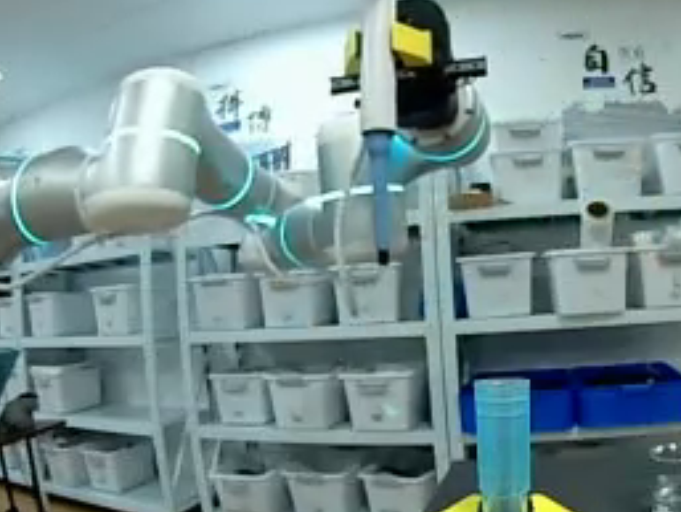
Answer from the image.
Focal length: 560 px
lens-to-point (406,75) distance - 1.5 feet
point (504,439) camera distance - 0.3 feet
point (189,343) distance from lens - 8.1 feet
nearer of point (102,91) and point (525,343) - Point (525,343)
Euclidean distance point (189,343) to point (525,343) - 5.1 feet
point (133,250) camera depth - 8.7 feet
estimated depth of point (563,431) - 6.0 feet
